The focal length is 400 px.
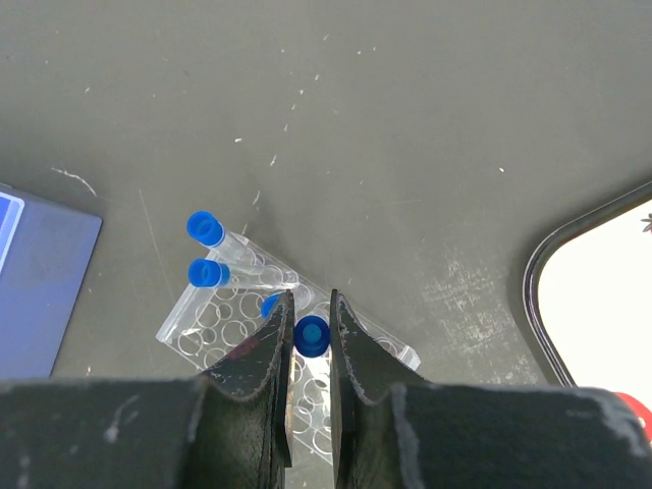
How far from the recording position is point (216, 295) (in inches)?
10.35

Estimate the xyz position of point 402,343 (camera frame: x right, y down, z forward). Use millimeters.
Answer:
(48, 60, 248)

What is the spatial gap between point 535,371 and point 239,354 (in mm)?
217

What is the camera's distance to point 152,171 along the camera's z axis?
275mm

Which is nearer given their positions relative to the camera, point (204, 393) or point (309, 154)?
point (204, 393)

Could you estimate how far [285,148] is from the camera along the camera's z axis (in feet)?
0.872

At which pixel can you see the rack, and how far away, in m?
(204,328), 0.263 m

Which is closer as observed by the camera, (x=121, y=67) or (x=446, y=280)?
(x=446, y=280)

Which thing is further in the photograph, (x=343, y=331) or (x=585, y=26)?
(x=585, y=26)

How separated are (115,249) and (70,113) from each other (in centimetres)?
10.6

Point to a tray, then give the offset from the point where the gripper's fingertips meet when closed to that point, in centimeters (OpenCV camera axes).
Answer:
(591, 306), offset (16.1, 1.4, 8.5)

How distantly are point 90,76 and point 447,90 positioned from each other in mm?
251

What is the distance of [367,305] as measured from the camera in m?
0.254

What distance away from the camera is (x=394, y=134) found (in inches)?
10.19

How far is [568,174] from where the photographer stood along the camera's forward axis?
9.67 inches

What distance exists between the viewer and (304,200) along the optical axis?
262 millimetres

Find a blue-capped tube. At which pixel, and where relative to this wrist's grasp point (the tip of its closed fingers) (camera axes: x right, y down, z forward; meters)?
[312,335], offset (0.000, 0.002, -0.047)

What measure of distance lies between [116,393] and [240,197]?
9.51 inches

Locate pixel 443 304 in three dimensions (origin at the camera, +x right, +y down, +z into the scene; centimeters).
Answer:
(7.3, 3.5, 24.9)

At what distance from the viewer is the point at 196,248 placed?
268 millimetres
